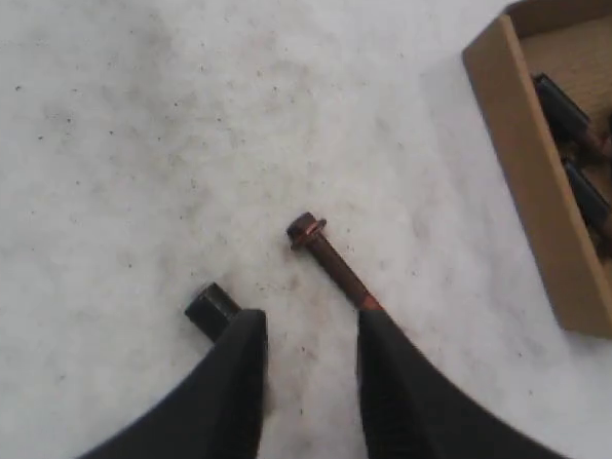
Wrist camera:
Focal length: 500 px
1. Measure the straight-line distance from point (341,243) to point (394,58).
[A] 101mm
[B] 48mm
A
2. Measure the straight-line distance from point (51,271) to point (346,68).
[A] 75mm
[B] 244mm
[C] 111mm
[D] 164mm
D
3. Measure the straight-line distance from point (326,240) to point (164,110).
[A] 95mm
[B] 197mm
A
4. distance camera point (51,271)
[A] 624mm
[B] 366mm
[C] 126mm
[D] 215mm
D
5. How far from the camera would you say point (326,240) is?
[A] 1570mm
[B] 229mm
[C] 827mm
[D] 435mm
B
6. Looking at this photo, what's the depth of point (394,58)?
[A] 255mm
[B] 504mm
A
